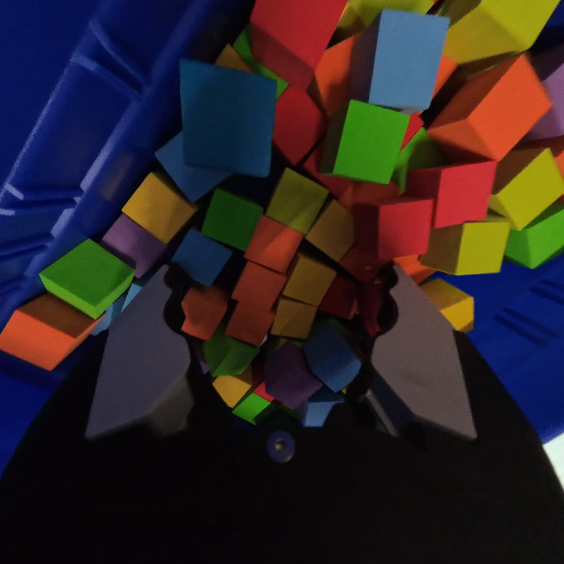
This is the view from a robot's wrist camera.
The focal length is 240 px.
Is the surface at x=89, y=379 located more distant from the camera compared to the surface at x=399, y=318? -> Nope.
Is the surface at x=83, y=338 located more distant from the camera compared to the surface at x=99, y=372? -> Yep.
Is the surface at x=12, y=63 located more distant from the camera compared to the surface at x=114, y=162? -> Nope.
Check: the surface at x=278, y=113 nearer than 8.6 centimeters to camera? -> Nope.
